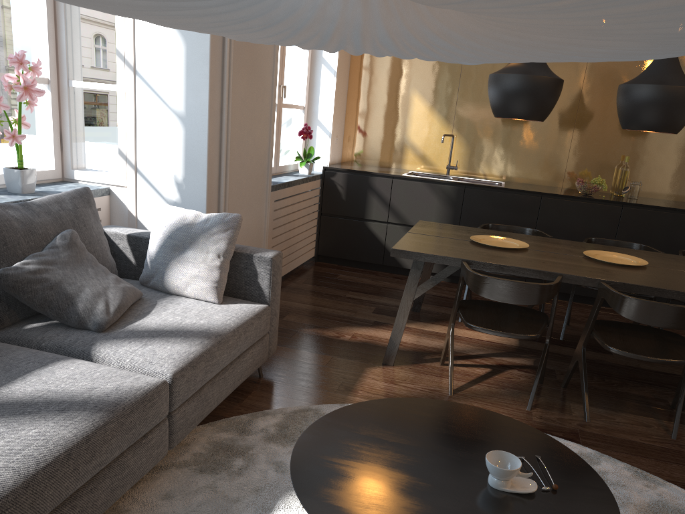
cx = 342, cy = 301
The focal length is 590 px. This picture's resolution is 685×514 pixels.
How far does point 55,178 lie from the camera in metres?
3.49

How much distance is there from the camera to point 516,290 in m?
2.82

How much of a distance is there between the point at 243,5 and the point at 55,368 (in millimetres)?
1644

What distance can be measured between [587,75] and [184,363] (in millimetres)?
4599

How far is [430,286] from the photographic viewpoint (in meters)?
3.28

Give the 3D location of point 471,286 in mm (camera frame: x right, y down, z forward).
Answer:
(638, -76, 2932)

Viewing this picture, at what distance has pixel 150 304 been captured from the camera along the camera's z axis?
2689mm

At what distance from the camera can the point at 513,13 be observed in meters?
0.54

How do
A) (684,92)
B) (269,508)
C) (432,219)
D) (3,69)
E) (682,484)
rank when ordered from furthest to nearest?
(3,69)
(432,219)
(684,92)
(682,484)
(269,508)

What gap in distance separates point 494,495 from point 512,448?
260 mm

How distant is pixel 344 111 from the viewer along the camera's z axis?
5.76 m

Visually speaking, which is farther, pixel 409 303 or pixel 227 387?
pixel 409 303

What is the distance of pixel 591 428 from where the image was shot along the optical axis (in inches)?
114

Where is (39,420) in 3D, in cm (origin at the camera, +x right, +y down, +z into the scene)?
(-87, 34, 170)

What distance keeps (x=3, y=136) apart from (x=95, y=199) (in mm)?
54696

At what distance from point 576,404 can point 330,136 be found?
3384mm

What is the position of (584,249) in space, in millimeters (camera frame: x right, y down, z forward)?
(1531, -330, 3736)

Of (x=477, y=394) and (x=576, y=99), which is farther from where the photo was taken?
(x=576, y=99)

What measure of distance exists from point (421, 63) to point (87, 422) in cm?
480

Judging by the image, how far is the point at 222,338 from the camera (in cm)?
251

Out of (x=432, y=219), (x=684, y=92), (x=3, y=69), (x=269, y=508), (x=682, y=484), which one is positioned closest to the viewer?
(x=269, y=508)

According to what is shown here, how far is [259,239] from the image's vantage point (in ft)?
13.8

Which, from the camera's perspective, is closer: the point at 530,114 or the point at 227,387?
the point at 227,387
